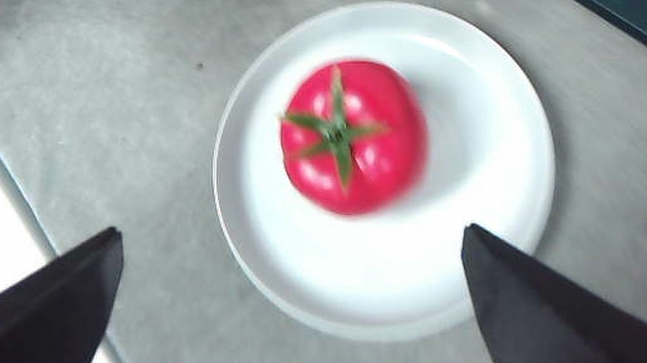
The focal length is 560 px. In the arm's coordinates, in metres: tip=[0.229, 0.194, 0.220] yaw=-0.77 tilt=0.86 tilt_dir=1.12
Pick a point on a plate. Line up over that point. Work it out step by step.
Plate: at (505, 223)
Where the gripper would land: (418, 315)
Error right in the picture ≈ 0.047 m
Error up in the picture ≈ 0.044 m
Picture right, in the arm's axes = (cos(yaw), sin(yaw)) = (cos(-0.77), sin(-0.77)) = (0.718, -0.696)
Picture up, in the arm's axes = (-sin(yaw), cos(yaw)) = (0.696, 0.718)
Move = error right · picture right + error up · picture up = 0.047 · (0.718, -0.696) + 0.044 · (0.696, 0.718) = (0.064, -0.001) m
Target = tip + move = (0.229, 0.194) + (0.064, -0.001) = (0.293, 0.193) m
Length of the move = √(0.064² + (-0.001)²) = 0.064 m
Lined up before the move (within 0.02 m)? 0.064 ≥ 0.02, so no
